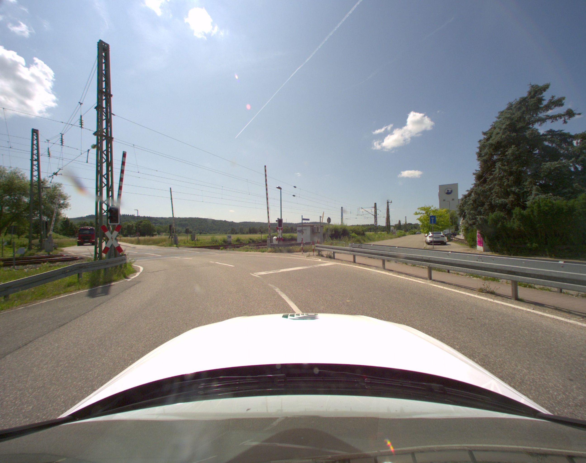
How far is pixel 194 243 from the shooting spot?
31611mm

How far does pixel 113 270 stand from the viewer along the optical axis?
8798mm

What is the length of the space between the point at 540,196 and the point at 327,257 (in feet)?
36.7

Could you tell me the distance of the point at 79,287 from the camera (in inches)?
259

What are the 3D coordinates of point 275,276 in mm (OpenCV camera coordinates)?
(-739, 1572, 7543)

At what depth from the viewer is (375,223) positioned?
5604 centimetres

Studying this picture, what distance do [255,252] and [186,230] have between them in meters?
19.8

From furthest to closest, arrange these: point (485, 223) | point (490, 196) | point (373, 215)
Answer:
1. point (373, 215)
2. point (490, 196)
3. point (485, 223)

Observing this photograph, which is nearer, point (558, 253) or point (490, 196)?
point (558, 253)

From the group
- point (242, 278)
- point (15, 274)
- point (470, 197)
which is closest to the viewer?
point (242, 278)

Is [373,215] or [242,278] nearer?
[242,278]

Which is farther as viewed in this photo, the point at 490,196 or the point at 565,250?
the point at 490,196

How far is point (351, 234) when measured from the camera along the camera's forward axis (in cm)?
2950

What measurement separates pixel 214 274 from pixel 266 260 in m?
4.41

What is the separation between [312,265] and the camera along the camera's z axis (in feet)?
31.7

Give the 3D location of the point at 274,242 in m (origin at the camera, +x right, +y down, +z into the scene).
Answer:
(-2.28, 1.27, 22.00)

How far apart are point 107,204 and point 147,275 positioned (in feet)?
18.2

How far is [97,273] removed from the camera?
777 centimetres

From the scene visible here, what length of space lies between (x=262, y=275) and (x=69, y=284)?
5803mm

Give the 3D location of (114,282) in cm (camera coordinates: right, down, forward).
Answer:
(-630, 176, 757)

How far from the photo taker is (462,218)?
15.0m

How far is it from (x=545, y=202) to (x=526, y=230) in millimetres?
1631

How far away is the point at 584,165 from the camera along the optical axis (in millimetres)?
12202
